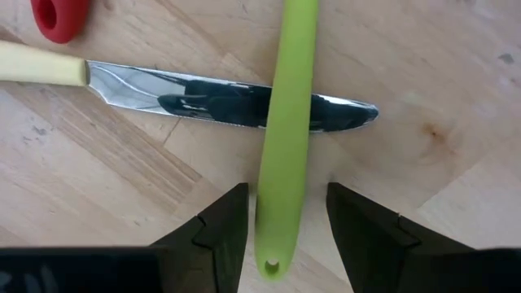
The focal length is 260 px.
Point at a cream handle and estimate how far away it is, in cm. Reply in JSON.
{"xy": [41, 63], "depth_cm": 8.8}
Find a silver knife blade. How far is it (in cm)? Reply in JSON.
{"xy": [220, 96], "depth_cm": 9.1}
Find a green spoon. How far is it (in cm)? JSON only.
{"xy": [284, 122], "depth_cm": 8.3}
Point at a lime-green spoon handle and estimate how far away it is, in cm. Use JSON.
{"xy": [284, 139], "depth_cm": 8.4}
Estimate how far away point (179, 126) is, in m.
0.098
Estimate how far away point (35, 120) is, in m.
0.102
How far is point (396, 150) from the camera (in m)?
0.094
